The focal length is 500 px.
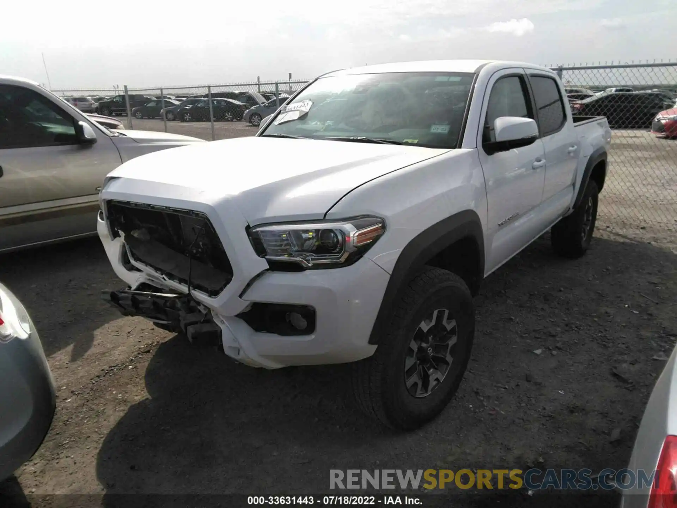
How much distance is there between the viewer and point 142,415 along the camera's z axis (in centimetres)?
279

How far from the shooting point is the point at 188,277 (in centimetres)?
229

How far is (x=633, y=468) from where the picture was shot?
147 cm

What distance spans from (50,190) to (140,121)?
15838 mm

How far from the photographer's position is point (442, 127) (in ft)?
9.89

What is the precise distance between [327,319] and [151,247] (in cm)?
121

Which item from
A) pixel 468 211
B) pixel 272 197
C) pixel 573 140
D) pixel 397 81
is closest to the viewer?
pixel 272 197

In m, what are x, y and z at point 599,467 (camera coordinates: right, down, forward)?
(1.25, 1.02, 2.41)

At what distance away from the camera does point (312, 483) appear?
2.33m

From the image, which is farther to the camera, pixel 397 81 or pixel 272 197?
pixel 397 81

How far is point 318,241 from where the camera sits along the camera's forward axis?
204cm

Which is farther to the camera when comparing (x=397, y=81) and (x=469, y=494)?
(x=397, y=81)

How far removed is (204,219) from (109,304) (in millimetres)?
869

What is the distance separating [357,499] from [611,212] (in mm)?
6372

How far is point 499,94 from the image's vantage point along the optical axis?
11.2ft

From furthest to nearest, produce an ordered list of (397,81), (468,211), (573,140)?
(573,140) > (397,81) > (468,211)

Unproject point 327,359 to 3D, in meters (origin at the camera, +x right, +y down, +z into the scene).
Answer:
(-0.05, 0.45, 2.15)

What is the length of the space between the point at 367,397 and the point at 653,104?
18.9 metres

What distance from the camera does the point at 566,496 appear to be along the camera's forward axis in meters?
2.26

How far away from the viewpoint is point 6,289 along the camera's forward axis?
7.86 feet

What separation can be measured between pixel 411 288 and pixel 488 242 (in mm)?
932

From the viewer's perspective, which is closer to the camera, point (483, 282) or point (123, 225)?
point (123, 225)

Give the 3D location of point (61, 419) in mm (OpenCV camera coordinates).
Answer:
(-1528, 910, 2766)
